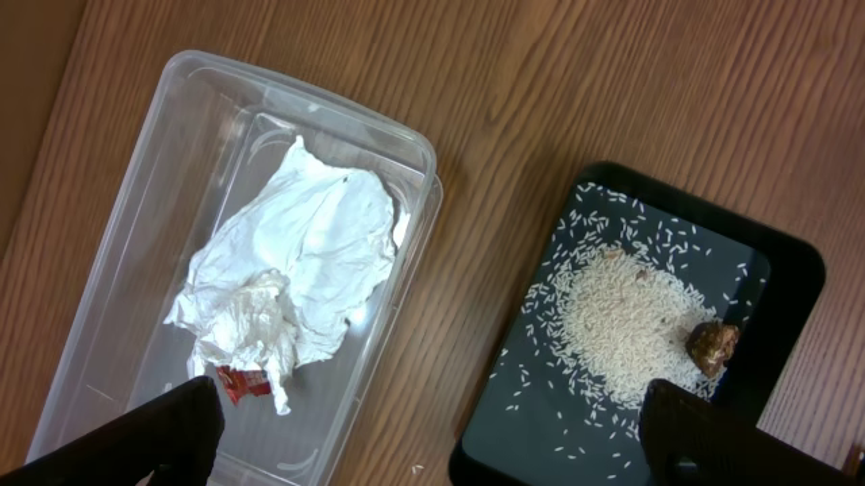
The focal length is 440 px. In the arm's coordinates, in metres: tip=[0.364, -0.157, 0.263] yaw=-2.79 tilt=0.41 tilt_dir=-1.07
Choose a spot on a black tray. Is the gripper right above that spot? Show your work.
Black tray: pixel (506, 452)
Going straight down, the gripper lands at: (452, 275)
Gap right in the image: about 0.045 m
Gap up in the image: about -0.147 m
Image right, in the arm's axes = (cos(yaw), sin(yaw)) = (cos(-2.79), sin(-2.79)) = (-0.939, -0.344)
Image up, in the arm's axes = (-sin(yaw), cos(yaw)) = (0.344, -0.939)
Move = gap right * image right + gap up * image up = 0.045 * (-0.939, -0.344) + (-0.147) * (0.344, -0.939) = (-0.093, 0.123) m
Goal = tip + move = (0.364, -0.157) + (-0.093, 0.123) = (0.271, -0.034) m
Distance to move = sqrt((-0.093)^2 + 0.123^2) = 0.154 m
Lined up (within 0.02 m)? 0.154 >= 0.02, so no
